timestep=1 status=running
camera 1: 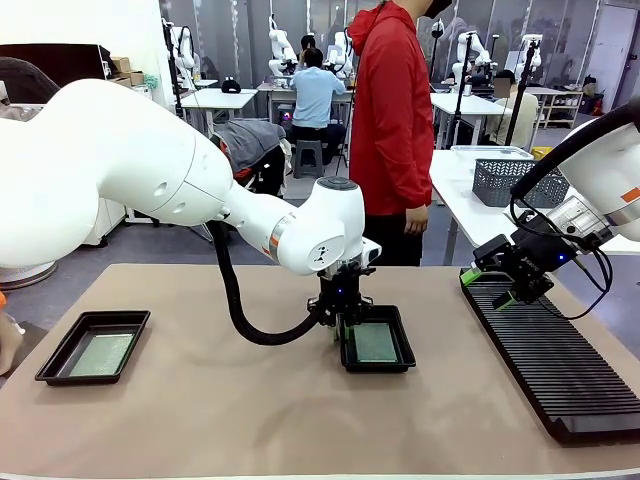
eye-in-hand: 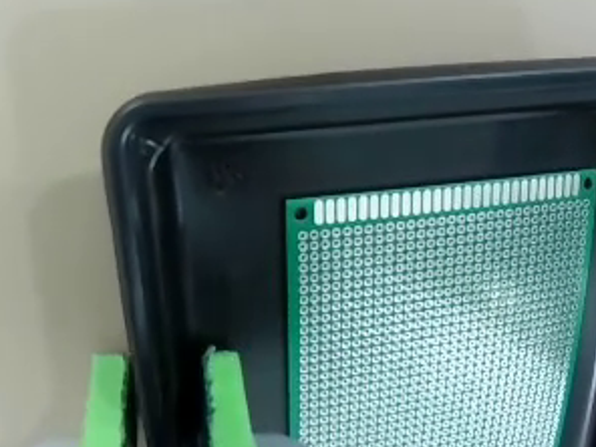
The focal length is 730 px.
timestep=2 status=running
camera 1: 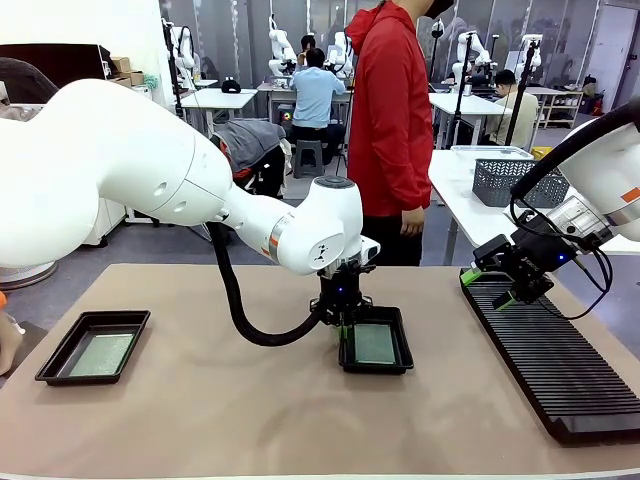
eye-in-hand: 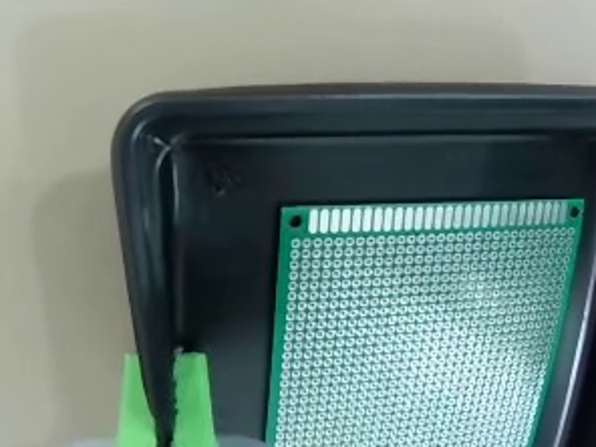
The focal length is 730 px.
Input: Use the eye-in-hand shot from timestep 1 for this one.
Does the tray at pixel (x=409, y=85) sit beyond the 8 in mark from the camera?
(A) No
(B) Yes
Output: (A) No
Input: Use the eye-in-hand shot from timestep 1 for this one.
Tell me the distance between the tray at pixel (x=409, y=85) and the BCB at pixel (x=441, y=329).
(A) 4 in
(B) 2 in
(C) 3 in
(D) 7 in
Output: (C) 3 in
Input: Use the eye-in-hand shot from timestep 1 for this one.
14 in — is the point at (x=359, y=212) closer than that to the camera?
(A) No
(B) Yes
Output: (B) Yes
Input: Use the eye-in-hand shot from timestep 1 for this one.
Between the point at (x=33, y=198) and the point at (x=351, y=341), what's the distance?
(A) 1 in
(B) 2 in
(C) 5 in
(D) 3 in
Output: (D) 3 in
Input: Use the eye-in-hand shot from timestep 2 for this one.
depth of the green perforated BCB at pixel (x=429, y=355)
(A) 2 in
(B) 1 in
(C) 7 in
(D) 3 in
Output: (C) 7 in
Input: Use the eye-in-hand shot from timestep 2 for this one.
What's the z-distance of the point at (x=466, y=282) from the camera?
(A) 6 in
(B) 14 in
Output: (A) 6 in
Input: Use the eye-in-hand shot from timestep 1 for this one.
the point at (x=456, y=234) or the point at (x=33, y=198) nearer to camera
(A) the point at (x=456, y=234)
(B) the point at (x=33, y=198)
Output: (B) the point at (x=33, y=198)
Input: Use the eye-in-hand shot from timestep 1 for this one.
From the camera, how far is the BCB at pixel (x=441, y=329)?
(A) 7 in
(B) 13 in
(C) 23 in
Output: (A) 7 in
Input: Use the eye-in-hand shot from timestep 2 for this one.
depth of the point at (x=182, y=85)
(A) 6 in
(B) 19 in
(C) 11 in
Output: (A) 6 in
